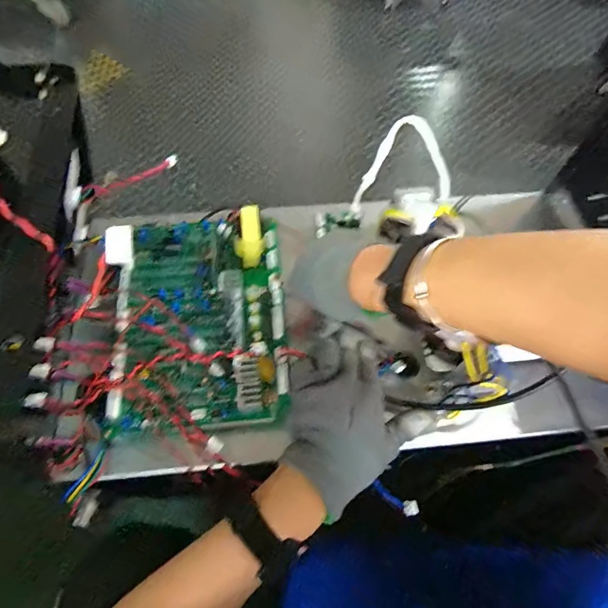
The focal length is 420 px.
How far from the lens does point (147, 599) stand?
27.8 cm

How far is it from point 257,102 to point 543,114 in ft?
2.92

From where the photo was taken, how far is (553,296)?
0.20 metres

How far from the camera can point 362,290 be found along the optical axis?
0.32 m

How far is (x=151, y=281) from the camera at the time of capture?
1.466 ft

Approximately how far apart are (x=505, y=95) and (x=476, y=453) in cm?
131.2

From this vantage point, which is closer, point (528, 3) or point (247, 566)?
point (247, 566)

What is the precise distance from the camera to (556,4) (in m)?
1.63

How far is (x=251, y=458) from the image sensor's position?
38.8 centimetres

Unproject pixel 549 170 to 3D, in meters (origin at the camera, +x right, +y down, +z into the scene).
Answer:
(0.697, -0.378, 1.192)

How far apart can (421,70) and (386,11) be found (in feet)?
1.00

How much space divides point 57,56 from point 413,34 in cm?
124.5

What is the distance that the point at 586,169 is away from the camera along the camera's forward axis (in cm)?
111.0

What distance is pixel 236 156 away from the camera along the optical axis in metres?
1.15

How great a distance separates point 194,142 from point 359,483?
1.07 meters

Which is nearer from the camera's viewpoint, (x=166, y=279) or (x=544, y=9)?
(x=166, y=279)

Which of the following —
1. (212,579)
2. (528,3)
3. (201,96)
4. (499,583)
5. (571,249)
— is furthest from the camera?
(528,3)

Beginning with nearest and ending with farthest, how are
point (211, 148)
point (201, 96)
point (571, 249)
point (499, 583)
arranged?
point (571, 249), point (499, 583), point (211, 148), point (201, 96)

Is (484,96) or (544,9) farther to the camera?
(544,9)

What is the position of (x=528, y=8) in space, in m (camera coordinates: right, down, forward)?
(0.850, -1.124, 1.595)

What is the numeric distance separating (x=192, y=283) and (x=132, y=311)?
0.223 feet

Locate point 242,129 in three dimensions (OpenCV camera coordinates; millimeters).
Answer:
(-175, -492, 1169)

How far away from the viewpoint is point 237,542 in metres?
0.30
